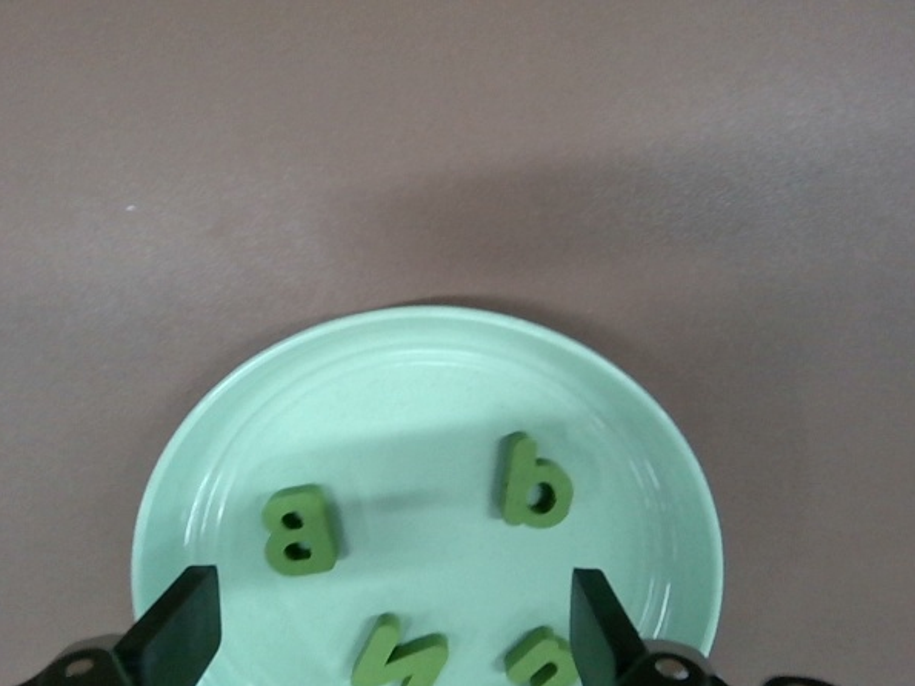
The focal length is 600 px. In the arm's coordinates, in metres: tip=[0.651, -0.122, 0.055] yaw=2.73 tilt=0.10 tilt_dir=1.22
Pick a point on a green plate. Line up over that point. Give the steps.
Green plate: pixel (385, 408)
Going straight down, the gripper lands at: (403, 515)
Gap right in the image ≈ -0.005 m
Gap up in the image ≈ 0.041 m
Image right, in the arm's axes = (cos(yaw), sin(yaw)) = (cos(2.73), sin(2.73)) = (-0.916, 0.400)
Image up, in the arm's axes = (-sin(yaw), cos(yaw)) = (-0.400, -0.916)
Move = gap right × image right + gap up × image up = -0.005 × (-0.916, 0.400) + 0.041 × (-0.400, -0.916) = (-0.012, -0.040) m
Goal = tip + move = (0.651, -0.122) + (-0.012, -0.040) = (0.639, -0.162) m
Distance to move = √((-0.012)² + (-0.040)²) = 0.042 m
Lined up already (within 0.02 m)? 0.042 ≥ 0.02, so no
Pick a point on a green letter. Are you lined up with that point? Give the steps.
Green letter: pixel (415, 662)
Going straight down, the gripper lands at: (403, 515)
Gap right in the image ≈ 0.004 m
Gap up in the image ≈ -0.056 m
Image right, in the arm's axes = (cos(yaw), sin(yaw)) = (cos(2.73), sin(2.73)) = (-0.916, 0.400)
Image up, in the arm's axes = (-sin(yaw), cos(yaw)) = (-0.400, -0.916)
Move = gap right × image right + gap up × image up = 0.004 × (-0.916, 0.400) + (-0.056) × (-0.400, -0.916) = (0.019, 0.053) m
Goal = tip + move = (0.651, -0.122) + (0.019, 0.053) = (0.670, -0.069) m
Distance to move = √(0.019² + 0.053²) = 0.056 m
Lined up (within 0.02 m)? 0.056 ≥ 0.02, so no
